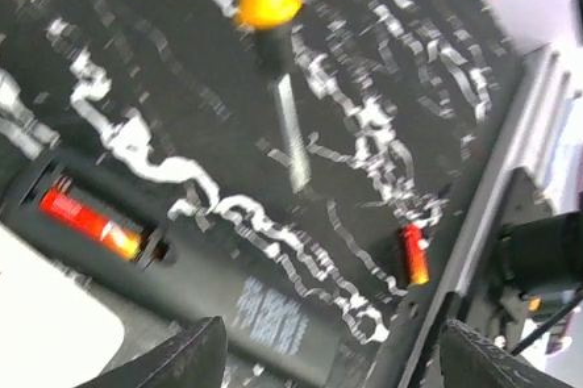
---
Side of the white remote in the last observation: left.
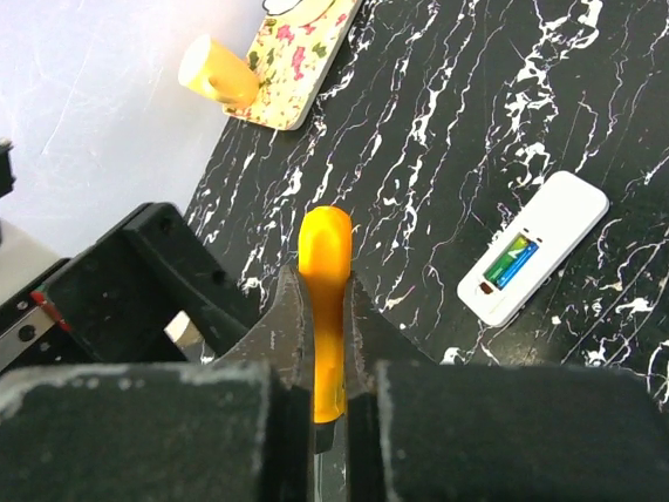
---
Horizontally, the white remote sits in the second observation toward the right.
